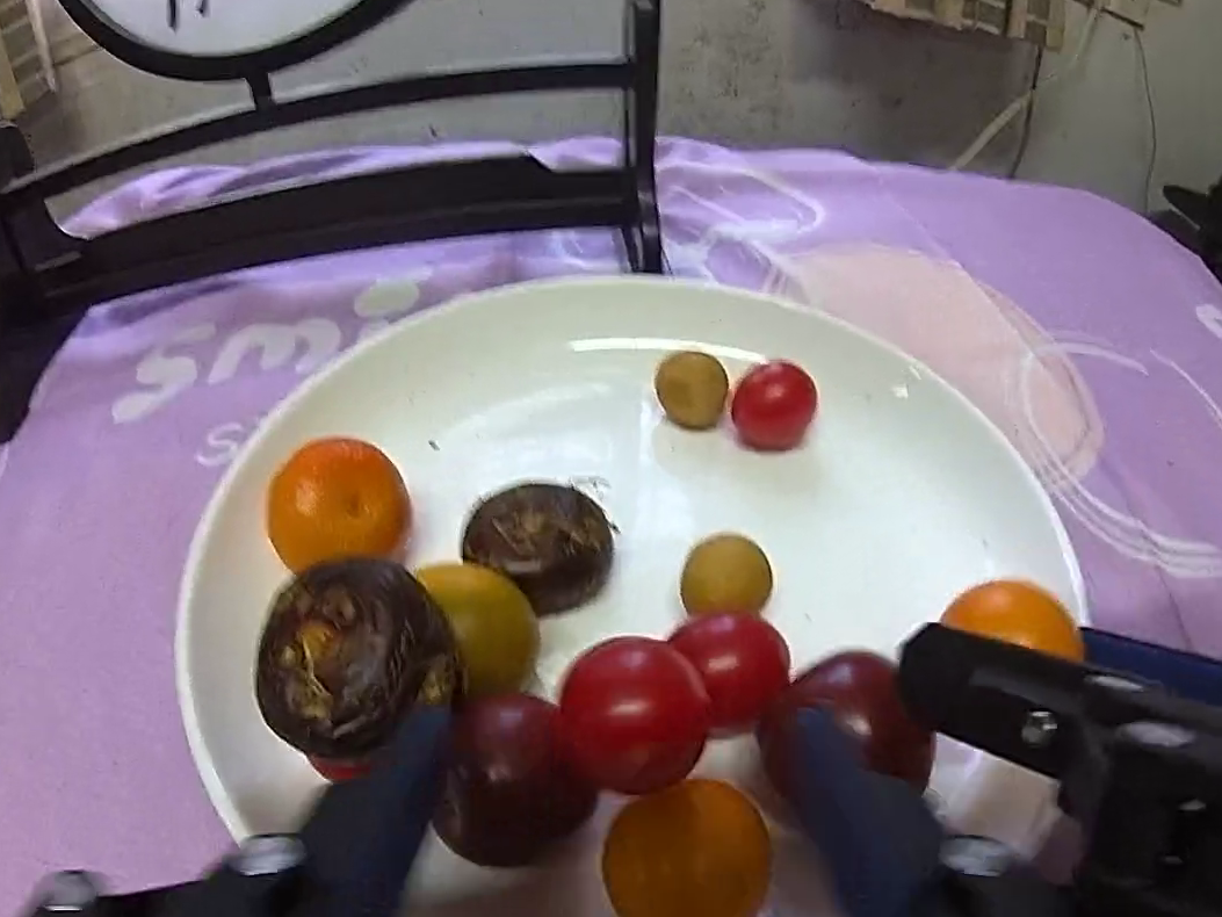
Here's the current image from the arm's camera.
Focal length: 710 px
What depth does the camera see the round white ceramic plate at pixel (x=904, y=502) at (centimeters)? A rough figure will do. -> 23 centimeters
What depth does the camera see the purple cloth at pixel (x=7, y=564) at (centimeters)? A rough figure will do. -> 21 centimeters
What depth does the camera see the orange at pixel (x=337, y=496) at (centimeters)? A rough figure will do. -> 18 centimeters
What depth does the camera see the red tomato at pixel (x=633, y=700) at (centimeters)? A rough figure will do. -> 12 centimeters
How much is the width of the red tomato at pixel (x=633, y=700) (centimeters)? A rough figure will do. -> 3 centimeters
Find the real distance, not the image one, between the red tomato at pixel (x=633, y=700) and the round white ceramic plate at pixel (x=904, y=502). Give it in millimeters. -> 150 millimeters
